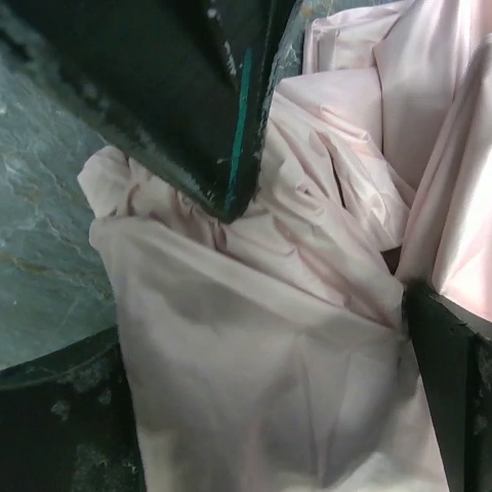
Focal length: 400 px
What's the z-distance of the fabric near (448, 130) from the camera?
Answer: 132 mm.
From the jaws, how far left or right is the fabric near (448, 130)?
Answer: 49 mm to the right.
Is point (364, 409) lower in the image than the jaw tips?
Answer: Yes.
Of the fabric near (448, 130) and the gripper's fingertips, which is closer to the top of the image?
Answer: The fabric near (448, 130).
